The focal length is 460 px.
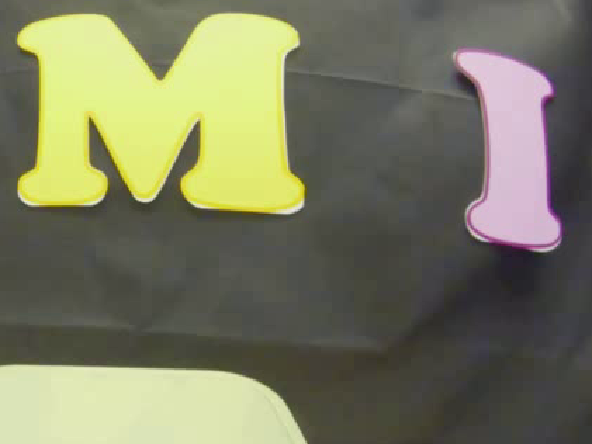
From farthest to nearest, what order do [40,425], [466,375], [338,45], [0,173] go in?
[466,375], [338,45], [0,173], [40,425]

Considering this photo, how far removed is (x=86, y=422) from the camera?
0.603ft

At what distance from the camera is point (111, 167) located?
50.5 centimetres

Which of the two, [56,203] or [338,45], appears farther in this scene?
[338,45]

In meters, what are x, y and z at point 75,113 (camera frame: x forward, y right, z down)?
(0.487, -0.246, -0.162)

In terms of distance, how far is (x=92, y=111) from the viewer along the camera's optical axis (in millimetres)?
492

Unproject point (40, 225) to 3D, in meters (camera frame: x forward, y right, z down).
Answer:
(0.483, -0.306, -0.005)

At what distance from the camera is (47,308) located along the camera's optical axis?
1.592 feet

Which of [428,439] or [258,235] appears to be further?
[428,439]

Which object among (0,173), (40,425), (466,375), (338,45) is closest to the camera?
(40,425)

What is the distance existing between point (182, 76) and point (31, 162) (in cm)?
22.2

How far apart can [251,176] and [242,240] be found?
0.090 m

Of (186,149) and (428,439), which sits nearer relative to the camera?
(186,149)

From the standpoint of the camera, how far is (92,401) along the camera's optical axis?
204mm

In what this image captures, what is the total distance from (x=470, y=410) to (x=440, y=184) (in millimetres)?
383

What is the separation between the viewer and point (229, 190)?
538 mm

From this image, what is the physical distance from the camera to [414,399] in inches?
24.08

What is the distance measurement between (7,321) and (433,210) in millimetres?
581

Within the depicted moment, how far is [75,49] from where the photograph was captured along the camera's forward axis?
1.575 ft

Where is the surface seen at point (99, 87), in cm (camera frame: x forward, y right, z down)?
(49.2, -21.4, -19.6)

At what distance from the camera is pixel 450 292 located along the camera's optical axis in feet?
1.921

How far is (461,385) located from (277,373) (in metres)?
0.301

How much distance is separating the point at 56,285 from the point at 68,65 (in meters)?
0.325
